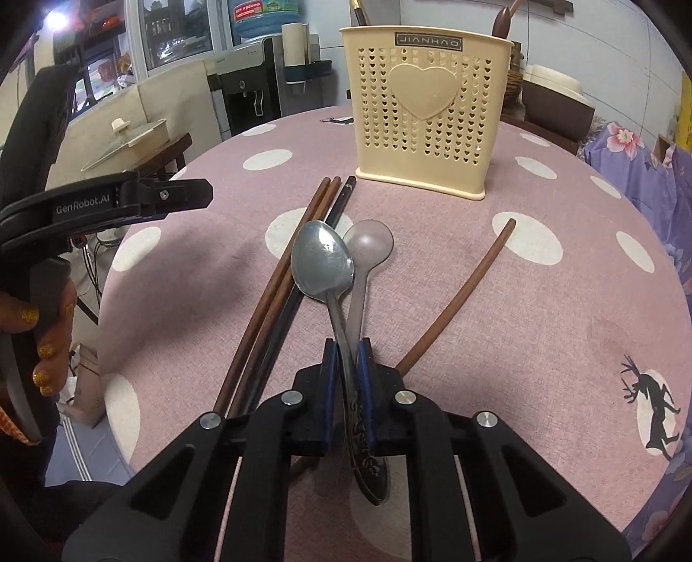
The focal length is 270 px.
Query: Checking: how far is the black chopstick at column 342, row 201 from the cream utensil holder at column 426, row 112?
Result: Straight line: 10.7 cm.
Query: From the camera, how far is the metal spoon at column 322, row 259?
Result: It's roughly 15.3 cm from the lens.
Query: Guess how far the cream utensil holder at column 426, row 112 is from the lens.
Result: Roughly 18.2 cm.
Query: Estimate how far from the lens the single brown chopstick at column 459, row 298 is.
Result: Depth: 14.8 cm.
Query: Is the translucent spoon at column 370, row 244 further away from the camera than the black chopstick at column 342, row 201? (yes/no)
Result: No
